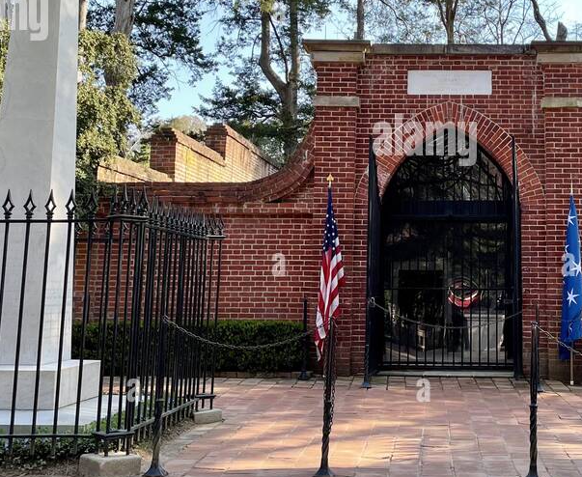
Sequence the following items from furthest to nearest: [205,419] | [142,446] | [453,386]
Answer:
[453,386], [205,419], [142,446]

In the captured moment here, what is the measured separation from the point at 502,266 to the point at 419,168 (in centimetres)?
204

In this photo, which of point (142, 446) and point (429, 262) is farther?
point (429, 262)

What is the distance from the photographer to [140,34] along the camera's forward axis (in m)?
25.4

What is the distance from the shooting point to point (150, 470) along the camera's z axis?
5806 mm

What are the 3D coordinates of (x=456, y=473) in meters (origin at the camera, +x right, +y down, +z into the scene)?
(1.25, 1.76, 5.63)

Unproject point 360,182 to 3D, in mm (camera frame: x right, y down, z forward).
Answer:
(1070, -847, 11390)

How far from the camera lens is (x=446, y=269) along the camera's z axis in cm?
1166

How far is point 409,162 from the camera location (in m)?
11.8

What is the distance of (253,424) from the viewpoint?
25.4 feet

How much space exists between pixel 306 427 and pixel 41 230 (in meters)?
3.07

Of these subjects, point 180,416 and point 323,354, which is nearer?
point 180,416

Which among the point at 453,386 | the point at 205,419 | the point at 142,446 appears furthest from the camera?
the point at 453,386

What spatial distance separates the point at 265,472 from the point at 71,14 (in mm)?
4606

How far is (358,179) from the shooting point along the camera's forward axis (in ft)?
37.4

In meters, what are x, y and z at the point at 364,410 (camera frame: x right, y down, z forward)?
(0.83, 1.90, 8.44)

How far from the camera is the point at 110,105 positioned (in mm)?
13420

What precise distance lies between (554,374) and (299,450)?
5473mm

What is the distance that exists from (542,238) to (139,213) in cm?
682

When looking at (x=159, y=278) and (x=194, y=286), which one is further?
(x=194, y=286)

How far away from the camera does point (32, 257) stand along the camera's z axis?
7101 mm

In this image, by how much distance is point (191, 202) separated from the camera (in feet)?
39.1

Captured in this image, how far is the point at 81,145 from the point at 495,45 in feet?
22.5
